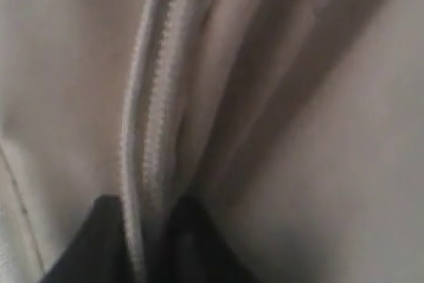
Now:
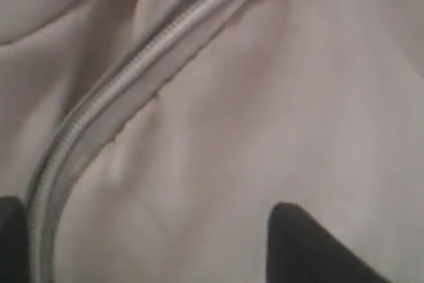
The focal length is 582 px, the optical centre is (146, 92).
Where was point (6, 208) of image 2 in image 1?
on the gripper
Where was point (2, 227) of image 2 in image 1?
on the gripper
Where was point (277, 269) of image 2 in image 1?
on the gripper
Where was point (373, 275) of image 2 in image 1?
on the gripper
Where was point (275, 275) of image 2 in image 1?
on the gripper
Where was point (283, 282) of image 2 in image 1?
on the gripper
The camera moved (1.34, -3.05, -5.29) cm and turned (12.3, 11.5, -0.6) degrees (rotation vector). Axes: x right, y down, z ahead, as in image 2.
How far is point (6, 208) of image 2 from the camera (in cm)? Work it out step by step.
Match in image 1: it moves with the camera, so can't triangulate
Depth ≈ 10.9 cm
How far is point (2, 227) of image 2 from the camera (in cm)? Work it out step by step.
Match in image 1: it moves with the camera, so can't triangulate
Depth ≈ 10.2 cm
